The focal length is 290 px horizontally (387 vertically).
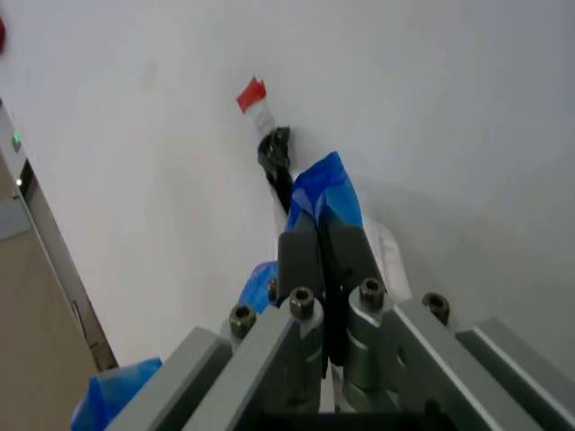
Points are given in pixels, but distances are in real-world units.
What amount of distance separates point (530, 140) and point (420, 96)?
0.449ft

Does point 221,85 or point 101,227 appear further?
point 101,227

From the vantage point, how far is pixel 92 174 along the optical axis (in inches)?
31.15

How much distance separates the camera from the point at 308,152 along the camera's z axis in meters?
0.495

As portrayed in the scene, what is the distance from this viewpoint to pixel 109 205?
78.0 cm

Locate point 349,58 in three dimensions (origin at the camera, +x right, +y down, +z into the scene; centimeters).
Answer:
(10.0, -17.9, 43.8)

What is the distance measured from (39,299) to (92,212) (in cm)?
153.1

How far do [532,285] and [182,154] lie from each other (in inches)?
24.62

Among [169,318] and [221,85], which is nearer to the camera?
[221,85]

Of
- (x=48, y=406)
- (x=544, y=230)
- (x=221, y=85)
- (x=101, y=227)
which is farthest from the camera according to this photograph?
(x=48, y=406)

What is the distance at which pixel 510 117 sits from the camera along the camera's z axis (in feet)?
1.190

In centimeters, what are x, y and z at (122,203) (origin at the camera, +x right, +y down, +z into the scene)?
(-41.5, -2.7, 75.2)

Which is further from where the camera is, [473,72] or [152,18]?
[152,18]

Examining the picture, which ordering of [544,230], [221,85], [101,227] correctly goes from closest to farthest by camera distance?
1. [544,230]
2. [221,85]
3. [101,227]

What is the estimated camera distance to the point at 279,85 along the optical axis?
1.630ft

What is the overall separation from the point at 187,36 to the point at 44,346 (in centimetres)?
202.3

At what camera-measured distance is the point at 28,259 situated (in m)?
1.881

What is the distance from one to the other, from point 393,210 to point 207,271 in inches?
16.31

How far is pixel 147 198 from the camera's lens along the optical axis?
2.314ft

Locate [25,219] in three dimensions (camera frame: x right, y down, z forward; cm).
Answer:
(-172.4, 1.2, 193.7)

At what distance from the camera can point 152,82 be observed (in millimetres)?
629

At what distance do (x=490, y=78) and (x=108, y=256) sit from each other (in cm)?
91.9

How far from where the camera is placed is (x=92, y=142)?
763 millimetres
